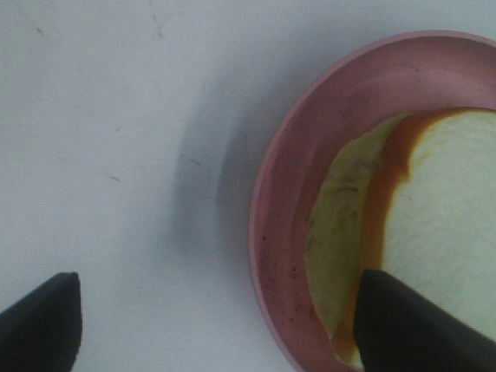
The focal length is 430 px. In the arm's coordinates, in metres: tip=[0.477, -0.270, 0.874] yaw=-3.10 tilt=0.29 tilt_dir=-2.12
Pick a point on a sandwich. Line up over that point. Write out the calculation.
Sandwich: at (427, 225)
Spot straight below the gripper: (177, 219)
Gap right in the image ≈ 0.118 m
Gap up in the image ≈ 0.004 m
Image right, in the arm's axes = (cos(yaw), sin(yaw)) = (cos(-3.10), sin(-3.10)) = (-0.999, -0.042)
Image up, in the arm's axes = (-sin(yaw), cos(yaw)) = (0.042, -0.999)
Move = gap right × image right + gap up × image up = 0.118 × (-0.999, -0.042) + 0.004 × (0.042, -0.999) = (-0.118, -0.009) m
Goal = tip + move = (0.477, -0.270) + (-0.118, -0.009) = (0.359, -0.279) m
Distance to move = √((-0.118)² + (-0.009)²) = 0.118 m
Lined up already (within 0.02 m)? 0.118 ≥ 0.02, so no
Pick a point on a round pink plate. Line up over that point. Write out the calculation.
Round pink plate: at (289, 181)
Spot straight below the gripper: (177, 219)
Gap right in the image ≈ 0.064 m
Gap up in the image ≈ 0.020 m
Image right, in the arm's axes = (cos(yaw), sin(yaw)) = (cos(-3.10), sin(-3.10)) = (-0.999, -0.042)
Image up, in the arm's axes = (-sin(yaw), cos(yaw)) = (0.042, -0.999)
Move = gap right × image right + gap up × image up = 0.064 × (-0.999, -0.042) + 0.020 × (0.042, -0.999) = (-0.063, -0.023) m
Goal = tip + move = (0.477, -0.270) + (-0.063, -0.023) = (0.414, -0.293) m
Distance to move = √((-0.063)² + (-0.023)²) = 0.067 m
Lined up already (within 0.02 m)? 0.067 ≥ 0.02, so no
